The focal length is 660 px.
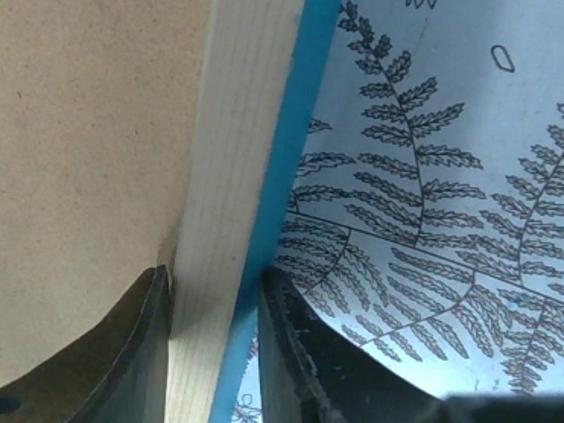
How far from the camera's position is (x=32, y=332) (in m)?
0.186

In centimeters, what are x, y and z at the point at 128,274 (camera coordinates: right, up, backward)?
(-3.7, -1.5, -15.6)

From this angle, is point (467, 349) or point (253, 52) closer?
point (253, 52)

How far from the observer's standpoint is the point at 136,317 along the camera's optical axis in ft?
0.353

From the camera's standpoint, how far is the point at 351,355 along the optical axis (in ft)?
0.310

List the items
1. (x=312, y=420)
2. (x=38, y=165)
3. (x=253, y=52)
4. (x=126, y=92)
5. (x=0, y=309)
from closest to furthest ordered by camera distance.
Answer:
(x=312, y=420)
(x=253, y=52)
(x=126, y=92)
(x=38, y=165)
(x=0, y=309)

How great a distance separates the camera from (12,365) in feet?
0.659

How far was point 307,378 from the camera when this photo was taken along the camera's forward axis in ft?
0.278

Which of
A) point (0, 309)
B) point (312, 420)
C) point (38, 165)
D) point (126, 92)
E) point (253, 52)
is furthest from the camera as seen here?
point (0, 309)

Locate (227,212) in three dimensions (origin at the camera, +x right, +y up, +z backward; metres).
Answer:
(-0.011, 0.000, -0.124)

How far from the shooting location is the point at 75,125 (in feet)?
0.451

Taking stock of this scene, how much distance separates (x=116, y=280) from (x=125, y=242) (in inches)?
0.53

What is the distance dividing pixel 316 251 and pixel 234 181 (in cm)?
3.2

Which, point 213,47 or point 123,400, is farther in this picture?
point 213,47

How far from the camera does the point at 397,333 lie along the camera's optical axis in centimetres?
14.5

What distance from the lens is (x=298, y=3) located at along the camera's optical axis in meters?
0.097

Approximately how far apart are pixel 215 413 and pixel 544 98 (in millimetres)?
102

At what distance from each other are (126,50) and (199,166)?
0.087 feet

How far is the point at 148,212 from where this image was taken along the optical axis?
0.143 meters

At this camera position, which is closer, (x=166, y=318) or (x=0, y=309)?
(x=166, y=318)

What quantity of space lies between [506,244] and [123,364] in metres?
0.074

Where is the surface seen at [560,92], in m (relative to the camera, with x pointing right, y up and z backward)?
(0.043, 0.019, -0.107)

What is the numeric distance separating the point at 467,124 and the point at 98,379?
0.074 m
